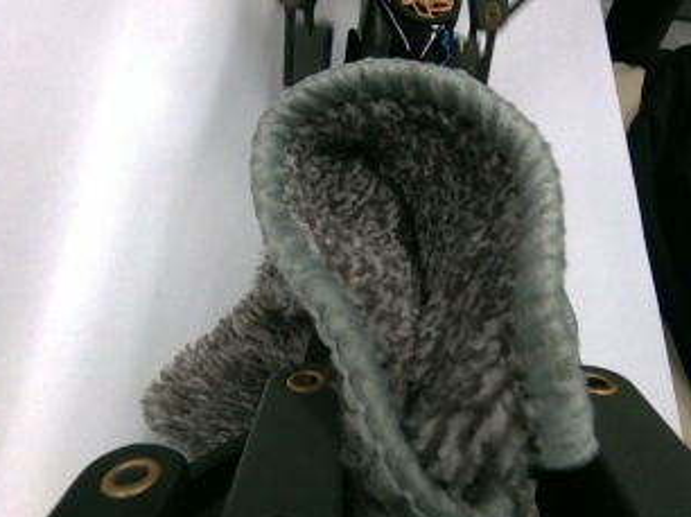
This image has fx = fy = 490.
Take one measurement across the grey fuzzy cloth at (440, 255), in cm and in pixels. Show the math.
Physical size ≈ 6.2 cm
Endpoints: (350, 474), (504, 103)
Size in the image = √((504 - 350)² + (474 - 103)²) = 402 px
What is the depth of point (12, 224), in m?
0.181
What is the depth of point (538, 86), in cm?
22.6
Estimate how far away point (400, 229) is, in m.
0.097
